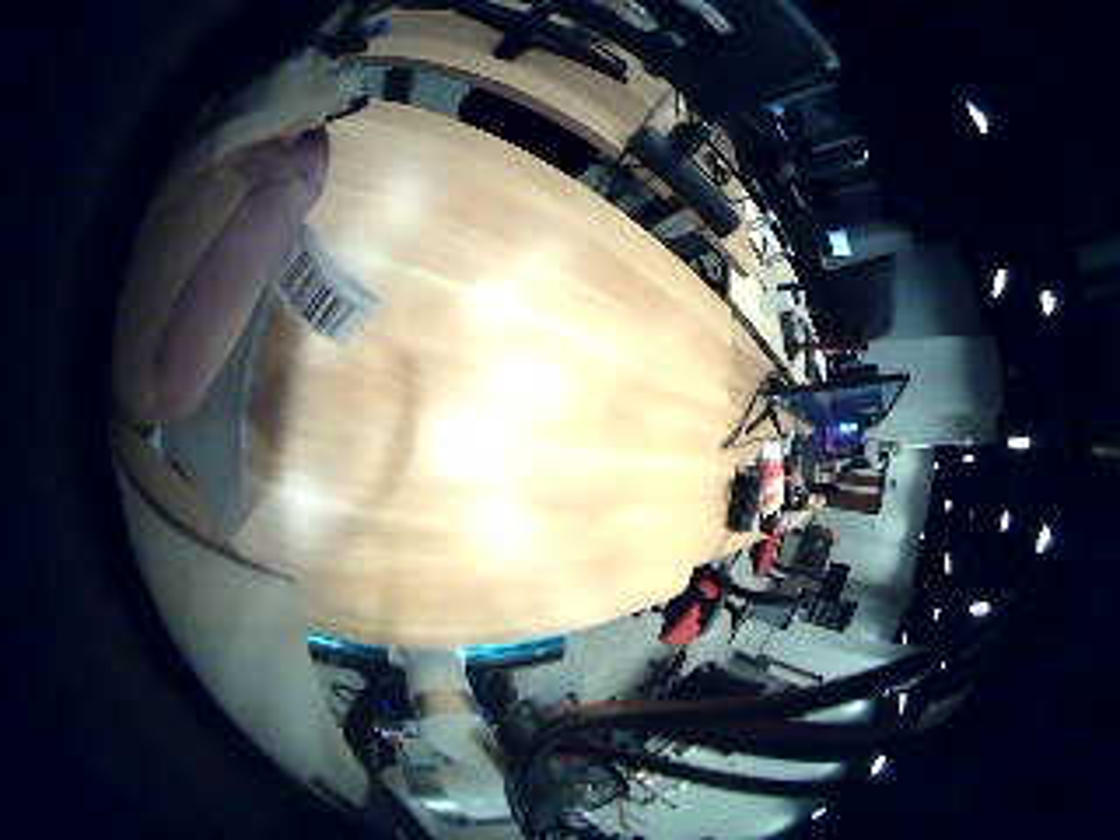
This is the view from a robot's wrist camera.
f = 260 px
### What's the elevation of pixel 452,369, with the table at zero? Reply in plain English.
Its height is 0.0 centimeters.

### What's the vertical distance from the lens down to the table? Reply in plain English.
The camera is at 31.0 centimeters.

